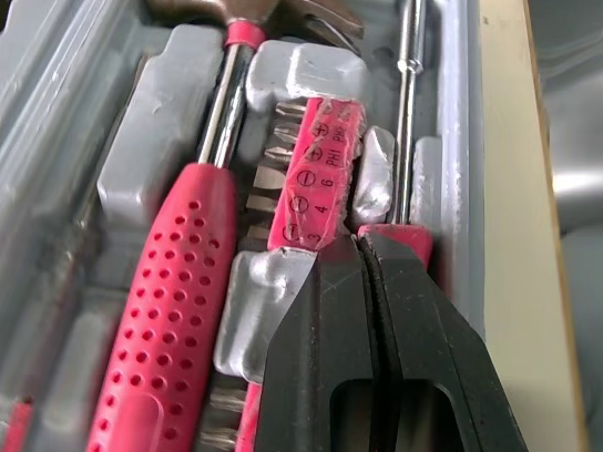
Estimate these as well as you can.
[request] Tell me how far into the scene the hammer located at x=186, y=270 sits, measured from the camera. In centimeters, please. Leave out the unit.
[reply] 10.2
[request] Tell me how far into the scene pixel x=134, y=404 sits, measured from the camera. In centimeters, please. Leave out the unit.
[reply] 9.1
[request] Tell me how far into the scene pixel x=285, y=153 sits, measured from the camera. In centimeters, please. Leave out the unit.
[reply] 11.9
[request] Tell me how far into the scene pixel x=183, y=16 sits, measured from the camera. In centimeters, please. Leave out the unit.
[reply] 14.2
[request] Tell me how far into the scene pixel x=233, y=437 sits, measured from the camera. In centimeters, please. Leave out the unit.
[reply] 9.5
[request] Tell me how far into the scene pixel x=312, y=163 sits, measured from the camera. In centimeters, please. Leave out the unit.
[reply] 11.5
